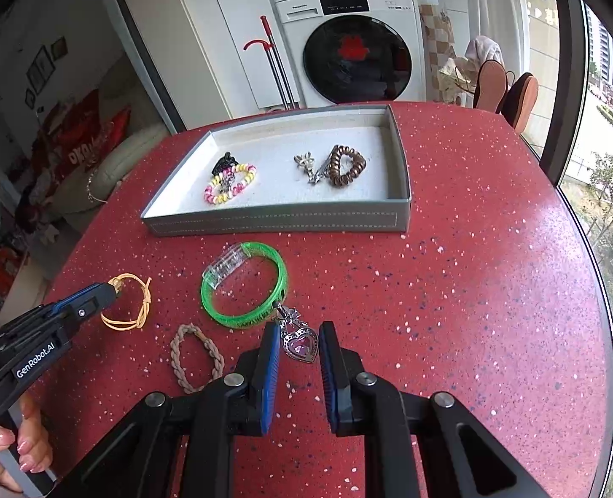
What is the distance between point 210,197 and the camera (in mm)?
289

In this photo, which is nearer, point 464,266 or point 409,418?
point 409,418

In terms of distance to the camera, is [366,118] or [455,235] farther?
[366,118]

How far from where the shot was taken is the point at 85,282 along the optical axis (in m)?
0.280

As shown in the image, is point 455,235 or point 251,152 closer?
point 455,235

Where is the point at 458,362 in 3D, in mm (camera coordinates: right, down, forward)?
(101, 72, 136)

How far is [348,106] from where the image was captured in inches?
12.74

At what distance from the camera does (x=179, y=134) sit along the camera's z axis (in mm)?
541

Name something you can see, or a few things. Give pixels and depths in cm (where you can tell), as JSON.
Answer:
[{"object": "grey tray", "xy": [279, 224], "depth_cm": 23.1}, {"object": "green bangle", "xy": [245, 284]}, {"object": "heart pendant", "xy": [300, 343], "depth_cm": 12.4}, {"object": "counter", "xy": [453, 272], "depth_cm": 17.8}]

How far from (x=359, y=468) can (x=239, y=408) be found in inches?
4.24

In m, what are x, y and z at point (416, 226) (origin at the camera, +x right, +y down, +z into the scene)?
(0.096, -0.021, 0.213)

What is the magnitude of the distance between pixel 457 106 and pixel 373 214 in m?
0.345

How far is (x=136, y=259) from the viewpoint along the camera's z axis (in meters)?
0.274

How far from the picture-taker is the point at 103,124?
128.1 centimetres

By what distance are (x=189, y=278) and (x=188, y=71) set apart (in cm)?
105.6

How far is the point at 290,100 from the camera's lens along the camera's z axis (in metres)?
0.996

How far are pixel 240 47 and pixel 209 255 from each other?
1260 mm

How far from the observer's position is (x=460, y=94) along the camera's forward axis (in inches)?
31.36
